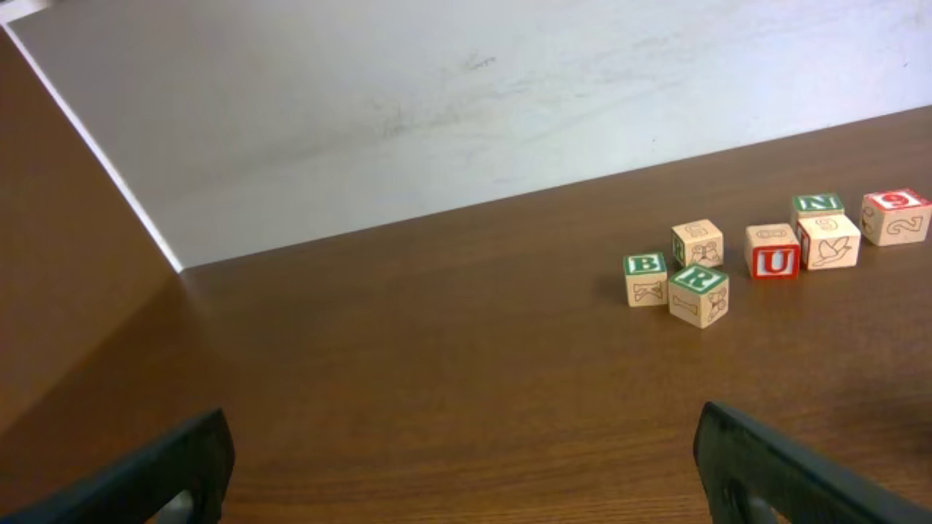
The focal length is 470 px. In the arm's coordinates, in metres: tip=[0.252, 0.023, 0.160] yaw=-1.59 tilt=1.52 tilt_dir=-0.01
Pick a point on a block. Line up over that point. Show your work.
Block: at (894, 210)
Going straight down, the gripper lands: below the picture
Offset right in the picture ≈ 0.290 m
Offset up in the picture ≈ 0.256 m
Picture right, in the arm's axes = (cos(yaw), sin(yaw)) = (cos(-1.59), sin(-1.59)) = (-0.019, -1.000)
Picture up, in the arm's axes = (-sin(yaw), cos(yaw)) = (1.000, -0.019)
Move = offset right × picture right + offset up × picture up = 0.290 × (-0.019, -1.000) + 0.256 × (1.000, -0.019) = (0.250, -0.295) m
New position = tip + move = (0.252, 0.023) + (0.250, -0.295) = (0.502, -0.272) m
Length of the move = √(0.250² + (-0.295)²) = 0.387 m
Lined up before moving (within 0.02 m)? 0.387 ≥ 0.02, so no
